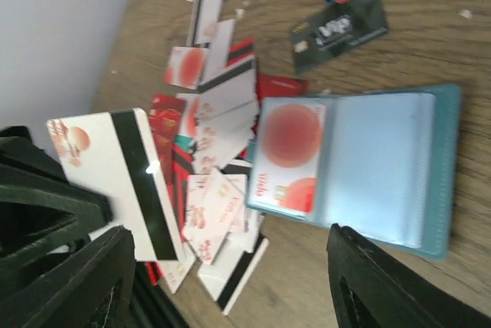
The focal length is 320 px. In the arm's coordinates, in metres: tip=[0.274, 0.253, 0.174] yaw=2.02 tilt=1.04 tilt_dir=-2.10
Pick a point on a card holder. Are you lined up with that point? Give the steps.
Card holder: at (385, 171)
Where the gripper would land, going straight down: (398, 248)
Gap right in the image ~ 0.001 m
Gap up in the image ~ 0.047 m
Image right, in the arm's axes = (cos(yaw), sin(yaw)) = (cos(2.02), sin(2.02)) = (-0.434, 0.901)
Image up, in the arm's axes = (-sin(yaw), cos(yaw)) = (-0.901, -0.434)
Move = gap right * image right + gap up * image up = 0.001 * (-0.434, 0.901) + 0.047 * (-0.901, -0.434) = (-0.043, -0.019) m
Goal = tip + move = (0.274, 0.253) + (-0.043, -0.019) = (0.231, 0.234) m
Length of the move = sqrt((-0.043)**2 + (-0.019)**2) = 0.047 m
Lined up (within 0.02 m)? 0.047 >= 0.02, so no
